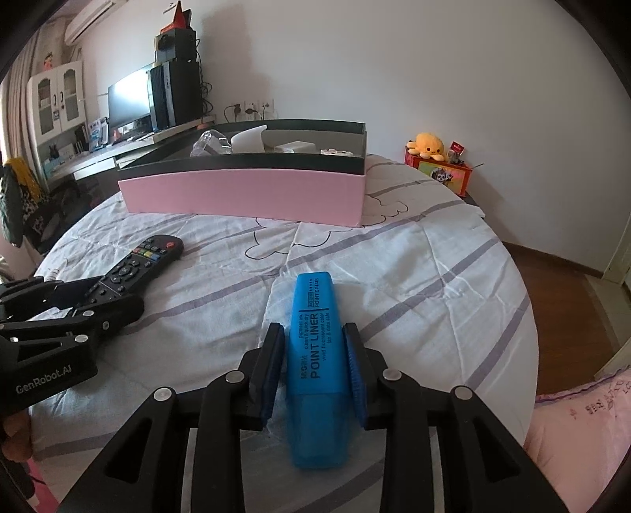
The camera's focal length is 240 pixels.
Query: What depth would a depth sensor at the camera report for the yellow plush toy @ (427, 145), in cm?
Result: approximately 91 cm
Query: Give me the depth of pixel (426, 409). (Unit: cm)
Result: approximately 6 cm
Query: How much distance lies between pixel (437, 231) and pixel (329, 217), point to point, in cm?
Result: approximately 9 cm
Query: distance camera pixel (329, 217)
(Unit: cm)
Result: approximately 19 cm
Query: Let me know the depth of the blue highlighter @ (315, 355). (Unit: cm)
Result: approximately 9 cm
